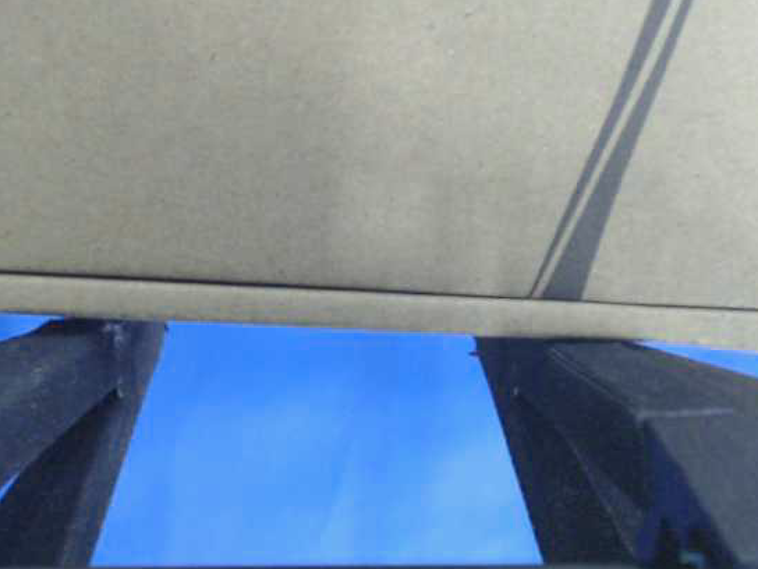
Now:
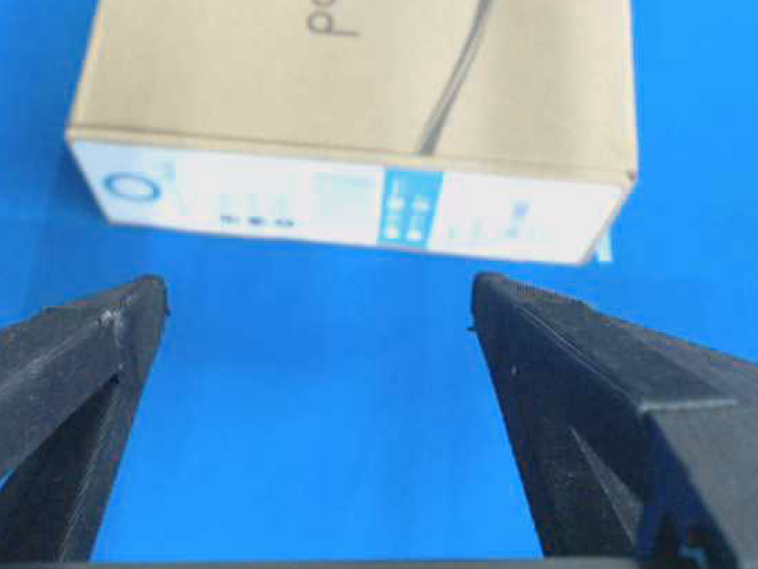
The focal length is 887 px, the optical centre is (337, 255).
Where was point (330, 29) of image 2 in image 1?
hidden
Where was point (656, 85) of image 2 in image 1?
hidden
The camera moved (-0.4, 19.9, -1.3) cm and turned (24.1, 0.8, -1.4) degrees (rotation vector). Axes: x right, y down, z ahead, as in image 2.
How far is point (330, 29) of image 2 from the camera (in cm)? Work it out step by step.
In image 1: hidden, so can't triangulate
Depth ≈ 32.9 cm
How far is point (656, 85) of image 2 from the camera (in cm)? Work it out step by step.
In image 1: hidden, so can't triangulate
Depth ≈ 40.9 cm
